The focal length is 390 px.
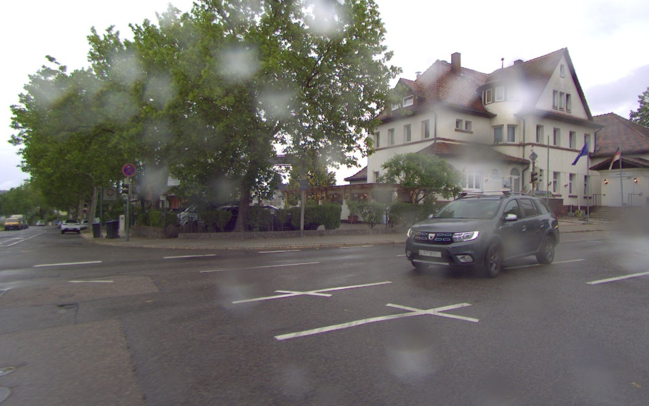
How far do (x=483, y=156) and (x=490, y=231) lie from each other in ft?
79.8

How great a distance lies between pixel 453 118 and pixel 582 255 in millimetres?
22442

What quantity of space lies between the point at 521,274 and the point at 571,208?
31862 millimetres

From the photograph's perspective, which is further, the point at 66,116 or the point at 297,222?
the point at 66,116

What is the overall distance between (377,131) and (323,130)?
68.8 feet

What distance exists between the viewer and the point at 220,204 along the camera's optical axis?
1738 cm

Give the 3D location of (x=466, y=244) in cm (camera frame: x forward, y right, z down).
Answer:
(721, 256, 71)

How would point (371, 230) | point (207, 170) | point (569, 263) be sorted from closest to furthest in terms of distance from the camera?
point (569, 263)
point (207, 170)
point (371, 230)

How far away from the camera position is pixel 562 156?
1340 inches

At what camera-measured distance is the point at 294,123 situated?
16.6 m

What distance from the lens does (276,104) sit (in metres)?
12.1

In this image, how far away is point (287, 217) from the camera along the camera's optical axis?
19.0 metres

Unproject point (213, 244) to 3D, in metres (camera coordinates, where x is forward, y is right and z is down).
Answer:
(14.70, -4.25, 1.51)

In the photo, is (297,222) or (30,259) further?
(297,222)

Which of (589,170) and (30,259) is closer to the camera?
(30,259)

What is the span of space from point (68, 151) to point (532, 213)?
21147 millimetres

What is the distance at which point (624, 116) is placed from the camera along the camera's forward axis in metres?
45.6

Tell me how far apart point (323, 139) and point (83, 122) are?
16181 mm

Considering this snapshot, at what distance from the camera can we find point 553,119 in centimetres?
3333

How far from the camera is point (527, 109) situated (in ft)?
103

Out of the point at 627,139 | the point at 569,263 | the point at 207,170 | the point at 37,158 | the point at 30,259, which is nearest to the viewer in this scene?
the point at 569,263

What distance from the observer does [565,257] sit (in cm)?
962

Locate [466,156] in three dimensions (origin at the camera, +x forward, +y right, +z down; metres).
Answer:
(28.81, 10.25, -3.24)
